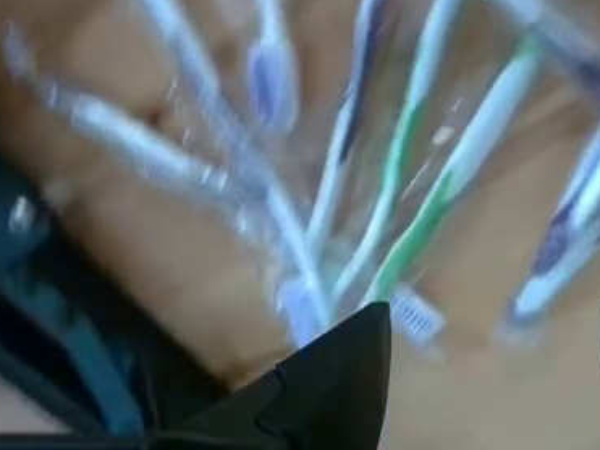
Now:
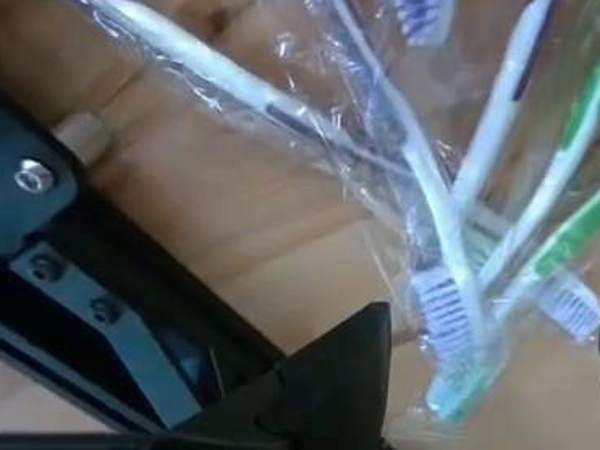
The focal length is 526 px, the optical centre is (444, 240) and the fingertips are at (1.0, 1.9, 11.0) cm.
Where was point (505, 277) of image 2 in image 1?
[354, 292]
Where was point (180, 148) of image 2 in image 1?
[128, 203]
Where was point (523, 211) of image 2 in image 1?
[361, 242]
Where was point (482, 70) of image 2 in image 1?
[322, 147]
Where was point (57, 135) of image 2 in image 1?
[43, 193]
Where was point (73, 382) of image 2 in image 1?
[36, 385]
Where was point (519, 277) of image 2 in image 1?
[365, 291]
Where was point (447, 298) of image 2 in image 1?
[307, 310]
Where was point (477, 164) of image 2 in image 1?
[323, 208]
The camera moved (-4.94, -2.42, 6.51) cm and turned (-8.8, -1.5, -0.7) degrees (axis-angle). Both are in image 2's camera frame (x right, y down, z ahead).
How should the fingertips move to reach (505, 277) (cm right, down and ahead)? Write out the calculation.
In image 1: (354, 292)
Lens distortion: small
With the camera's turn undone = (354, 292) rotated by (8.8, 1.5, 0.7) degrees = (368, 210)
Disparity in x = 368 - 505 = -137 px
Pixels from centre = 368 - 444 = -76 px
Depth = (focal length * move right - pixels from centre * move ahead) / disparity = (526 * (-4.94) - (-76) * 6.51) / (-137) = (-2598.44 - (-494.76)) / (-137) = -2103.68 / (-137) = 15.4 cm
Right of the camera = (x - centre x) * depth / focal length = (505 - 444) * 15.4 / 526 = 1.8 cm
Down from the camera = (y - centre y) * depth / focal length = (277 - 240) * 15.4 / 526 = 1.1 cm
Offset = (right, down, depth) - fingertips = (1.8, 1.1, 15.4) - (1.0, 1.9, 11.0) = (0.8, -0.8, 4.4) cm
Between the fingers? no
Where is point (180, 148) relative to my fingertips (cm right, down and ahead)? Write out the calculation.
In image 1: (128, 203)
Lens distortion: small
With the camera's turn undone = (128, 203) rotated by (8.8, 1.5, 0.7) degrees = (140, 118)
Disparity in x = 140 - 180 = -40 px
Pixels from centre = 140 - 444 = -304 px
Depth = (focal length * move right - pixels from centre * move ahead) / disparity = (526 * (-4.94) - (-304) * 6.51) / (-40) = (-2598.44 - (-1979.04)) / (-40) = -619.4 / (-40) = 15.5 cm
Right of the camera = (x - centre x) * depth / focal length = (180 - 444) * 15.5 / 526 = -7.8 cm
Down from the camera = (y - centre y) * depth / focal length = (148 - 240) * 15.5 / 526 = -2.7 cm
Offset = (right, down, depth) - fingertips = (-7.8, -2.7, 15.5) - (1.0, 1.9, 11.0) = (-8.8, -4.6, 4.5) cm
Between the fingers? no
